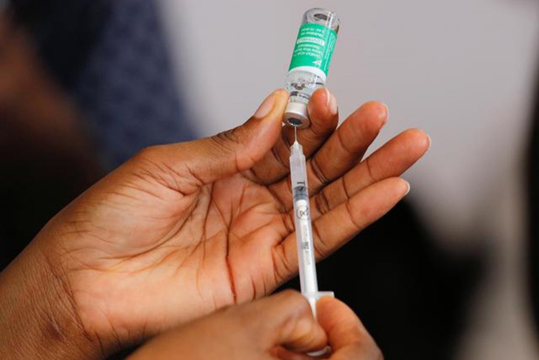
Does the glass vial at (x=310, y=62) fit in 3.2 centimeters of space side to side?
Answer: yes
What would a ruler say the glass vial at (x=310, y=62) is, lengthwise (cm)? Tell me briefly.
Answer: End to end, the glass vial at (x=310, y=62) spans about 5.1 centimeters.
how far away is the syringe from the camera in this shot
[cm] Tell me briefly.
Answer: The syringe appears at a camera distance of 38.6 centimeters.
